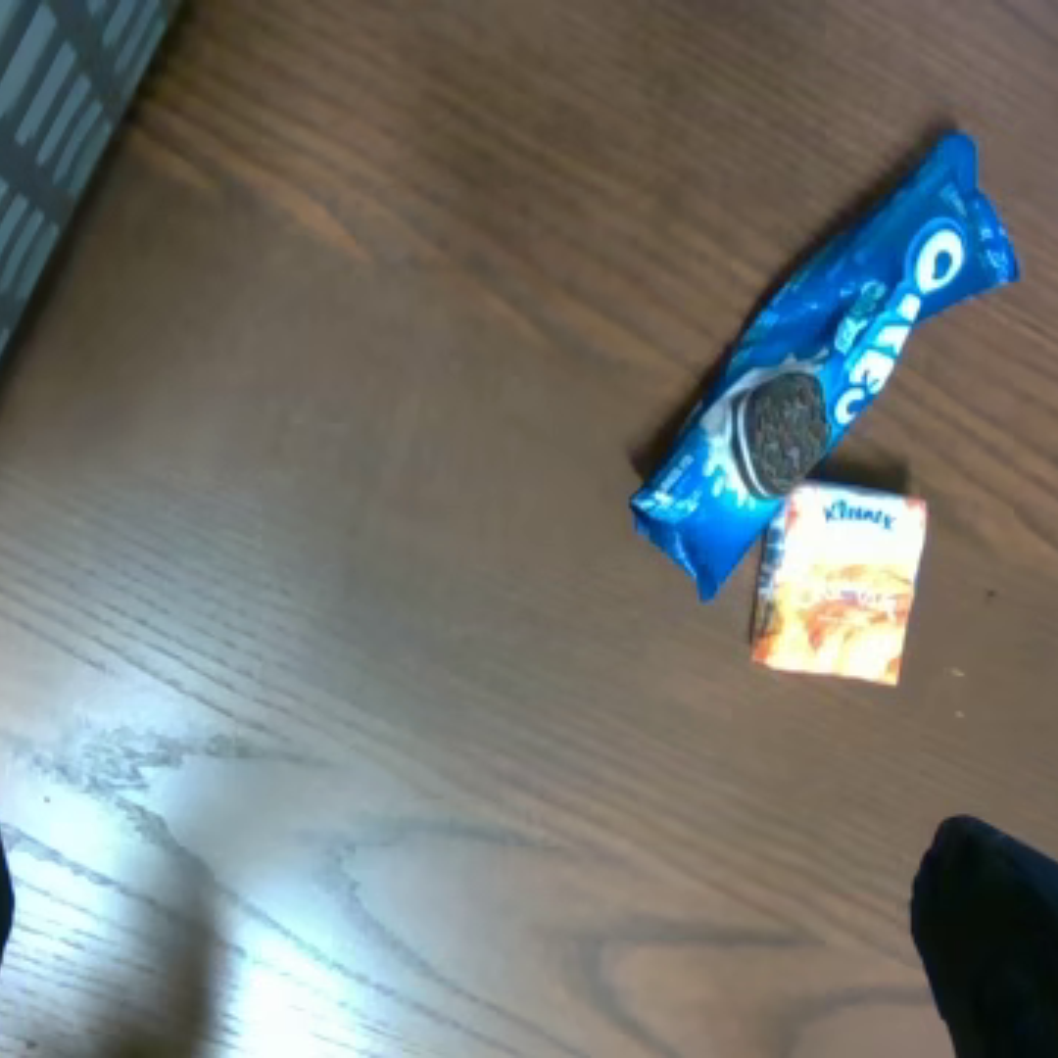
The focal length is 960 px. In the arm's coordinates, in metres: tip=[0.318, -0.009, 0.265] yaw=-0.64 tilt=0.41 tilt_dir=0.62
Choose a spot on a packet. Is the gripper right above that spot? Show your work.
Packet: at (924, 254)
Where the gripper would land: (355, 572)
Error right in the image: about 0.199 m
Error up in the image: about 0.120 m
Image right, in the arm's axes = (cos(yaw), sin(yaw)) = (cos(-0.64), sin(-0.64)) = (0.802, -0.597)
Image up, in the arm's axes = (-sin(yaw), cos(yaw)) = (0.597, 0.802)
Move = error right * image right + error up * image up = 0.199 * (0.802, -0.597) + 0.120 * (0.597, 0.802) = (0.231, -0.023) m
New position = tip + move = (0.318, -0.009) + (0.231, -0.023) = (0.549, -0.032) m
Length of the move = sqrt(0.231^2 + (-0.023)^2) = 0.232 m
Lined up (within 0.02 m)? 0.232 >= 0.02, so no
